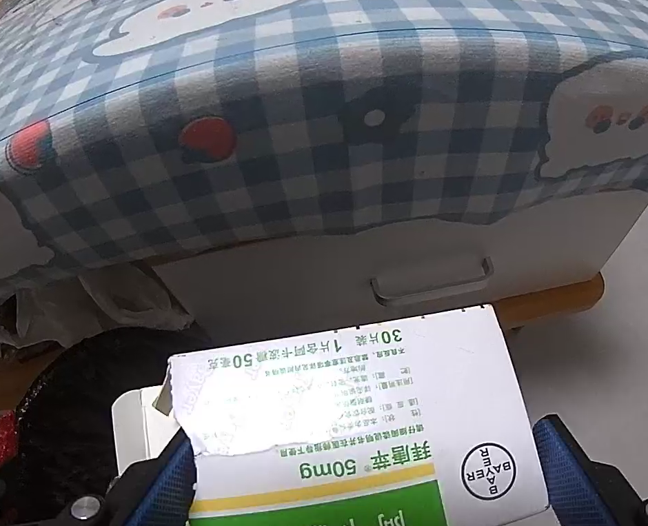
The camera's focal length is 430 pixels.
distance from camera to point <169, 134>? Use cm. approximately 15.2 cm
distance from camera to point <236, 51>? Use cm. approximately 14.2 cm
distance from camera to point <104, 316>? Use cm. approximately 34.6 cm
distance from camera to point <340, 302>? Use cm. approximately 35.7 cm
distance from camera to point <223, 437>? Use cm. approximately 9.8 cm
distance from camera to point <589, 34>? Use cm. approximately 14.2 cm
